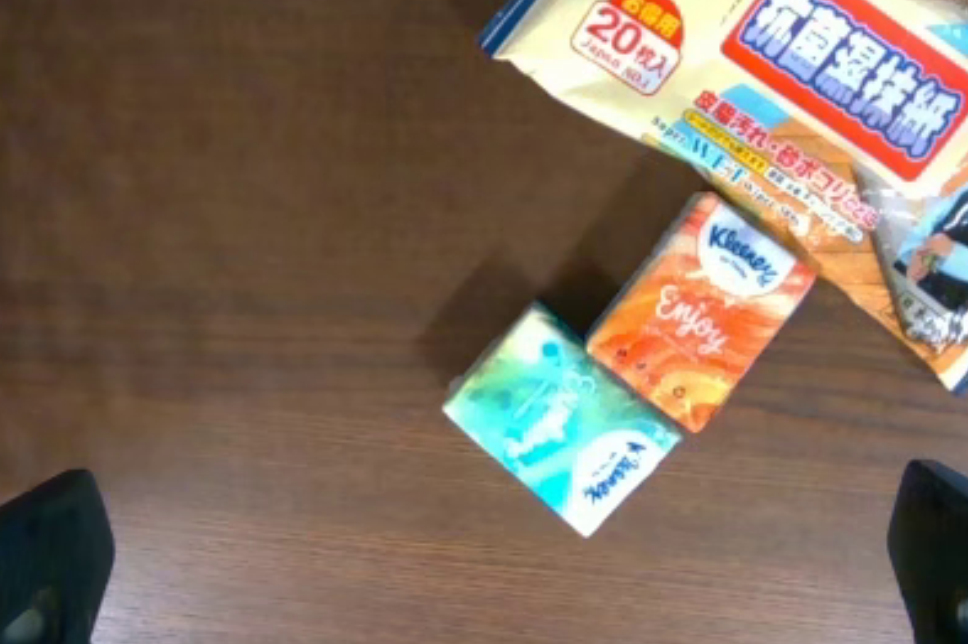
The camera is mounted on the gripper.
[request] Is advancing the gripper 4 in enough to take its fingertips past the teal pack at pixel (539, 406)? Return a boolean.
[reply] False
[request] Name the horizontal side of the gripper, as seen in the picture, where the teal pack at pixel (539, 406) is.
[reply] Right
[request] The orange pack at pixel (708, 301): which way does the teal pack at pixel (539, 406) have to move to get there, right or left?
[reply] Right
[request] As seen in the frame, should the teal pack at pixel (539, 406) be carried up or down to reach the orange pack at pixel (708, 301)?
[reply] Up
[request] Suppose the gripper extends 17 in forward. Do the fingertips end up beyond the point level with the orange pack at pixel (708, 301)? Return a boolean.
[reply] True
